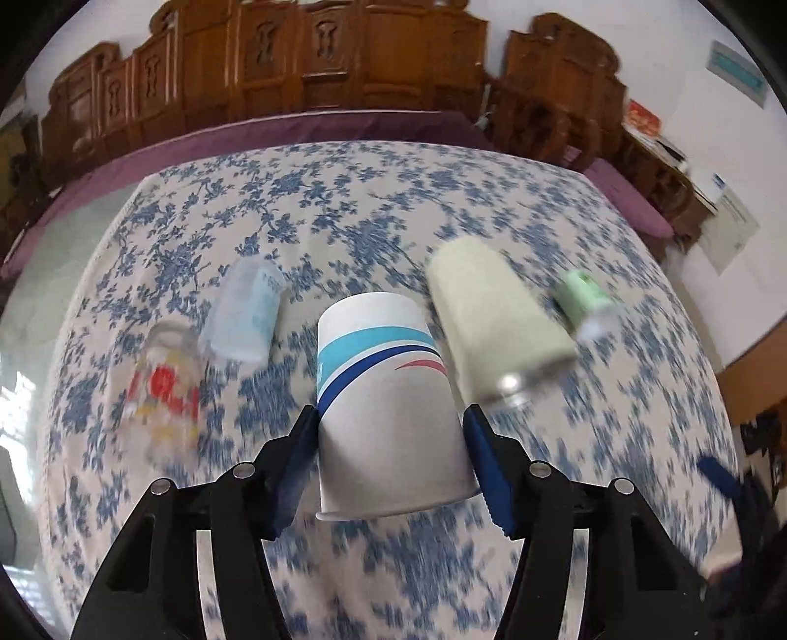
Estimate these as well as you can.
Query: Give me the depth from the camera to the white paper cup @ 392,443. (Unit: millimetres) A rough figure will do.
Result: 93
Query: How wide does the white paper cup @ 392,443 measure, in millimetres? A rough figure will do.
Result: 49
